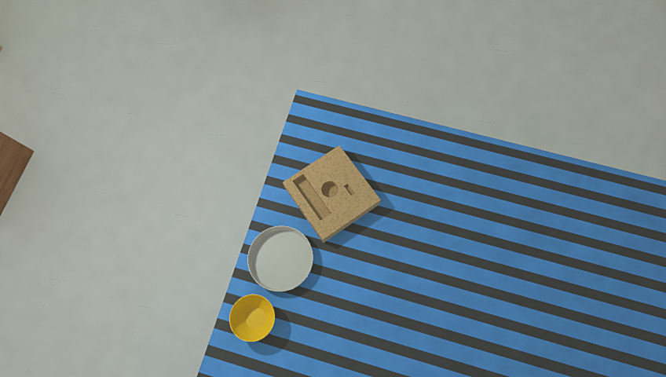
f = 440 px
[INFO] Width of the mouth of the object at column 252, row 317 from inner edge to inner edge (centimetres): 8.6
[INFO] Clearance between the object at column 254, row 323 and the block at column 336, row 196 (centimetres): 16.1
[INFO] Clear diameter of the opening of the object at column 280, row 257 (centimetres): 13.3
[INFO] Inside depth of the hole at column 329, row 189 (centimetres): 1.9
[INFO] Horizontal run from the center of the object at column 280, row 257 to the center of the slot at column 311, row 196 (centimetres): 14.2
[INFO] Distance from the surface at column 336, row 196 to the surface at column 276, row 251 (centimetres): 17.3
